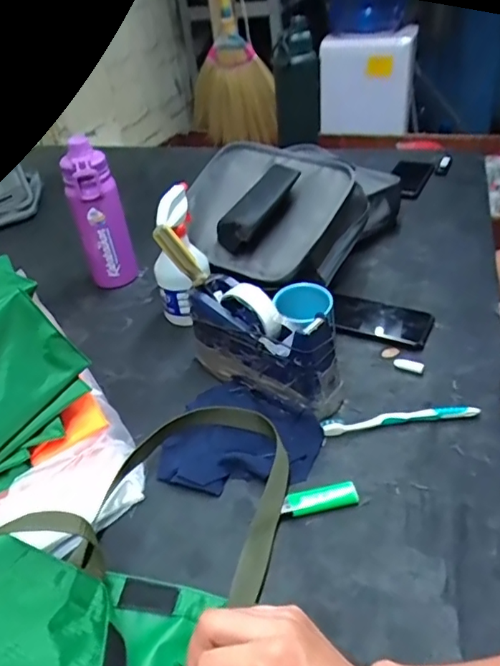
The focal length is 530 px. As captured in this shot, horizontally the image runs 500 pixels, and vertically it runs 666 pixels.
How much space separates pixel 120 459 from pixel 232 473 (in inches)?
4.79

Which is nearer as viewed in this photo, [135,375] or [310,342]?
[310,342]

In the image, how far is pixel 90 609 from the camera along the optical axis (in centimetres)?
43.3

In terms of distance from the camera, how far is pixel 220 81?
1.91m

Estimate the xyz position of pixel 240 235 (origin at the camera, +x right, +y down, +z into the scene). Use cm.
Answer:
(-1.4, -13.7, 74.2)

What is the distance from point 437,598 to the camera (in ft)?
1.45

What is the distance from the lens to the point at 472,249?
91.7 centimetres

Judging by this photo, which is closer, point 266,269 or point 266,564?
point 266,564

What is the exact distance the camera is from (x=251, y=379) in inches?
25.04

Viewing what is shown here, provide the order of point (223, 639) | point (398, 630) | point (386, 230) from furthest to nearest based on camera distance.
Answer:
point (386, 230) → point (398, 630) → point (223, 639)

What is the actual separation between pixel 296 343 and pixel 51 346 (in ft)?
0.85

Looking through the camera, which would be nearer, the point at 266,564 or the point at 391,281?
the point at 266,564

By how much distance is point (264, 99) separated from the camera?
1827 mm

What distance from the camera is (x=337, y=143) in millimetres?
1874

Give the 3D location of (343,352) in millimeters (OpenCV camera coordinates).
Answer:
(123, 26, 698)

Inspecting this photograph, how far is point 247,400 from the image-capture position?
630mm

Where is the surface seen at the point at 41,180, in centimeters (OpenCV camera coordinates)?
(-46.8, -34.1, 118.8)

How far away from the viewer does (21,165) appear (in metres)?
1.24

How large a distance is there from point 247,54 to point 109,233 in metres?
1.33

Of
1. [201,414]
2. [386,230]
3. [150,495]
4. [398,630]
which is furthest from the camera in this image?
[386,230]

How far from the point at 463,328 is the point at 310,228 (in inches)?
9.84

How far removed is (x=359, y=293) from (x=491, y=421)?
0.31m

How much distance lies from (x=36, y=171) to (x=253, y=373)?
0.87 m
